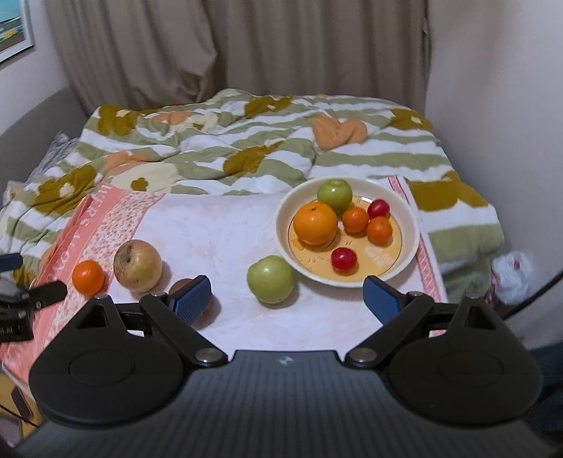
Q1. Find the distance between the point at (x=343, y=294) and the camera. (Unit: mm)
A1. Its depth is about 306 millimetres.

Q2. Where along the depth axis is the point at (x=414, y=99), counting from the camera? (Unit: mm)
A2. It's roughly 1214 millimetres from the lens.

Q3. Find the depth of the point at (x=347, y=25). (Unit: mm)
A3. I'd estimate 1052 millimetres.

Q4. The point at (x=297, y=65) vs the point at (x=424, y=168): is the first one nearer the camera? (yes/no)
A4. no

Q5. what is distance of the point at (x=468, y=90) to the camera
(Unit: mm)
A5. Estimated at 742 millimetres.

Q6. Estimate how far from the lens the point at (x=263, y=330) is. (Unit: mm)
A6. Close to 281 millimetres.

